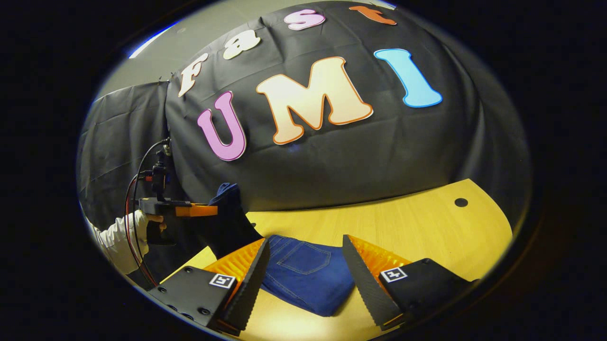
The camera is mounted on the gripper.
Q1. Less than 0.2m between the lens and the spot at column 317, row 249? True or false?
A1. false

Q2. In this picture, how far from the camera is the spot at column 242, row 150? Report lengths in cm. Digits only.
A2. 58.7

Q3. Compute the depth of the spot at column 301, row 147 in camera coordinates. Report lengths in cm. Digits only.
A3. 52.8

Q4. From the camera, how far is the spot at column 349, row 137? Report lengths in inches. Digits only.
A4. 18.7

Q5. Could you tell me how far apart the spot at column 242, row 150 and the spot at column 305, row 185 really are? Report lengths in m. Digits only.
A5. 0.304

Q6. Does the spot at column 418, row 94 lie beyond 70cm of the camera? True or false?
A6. false

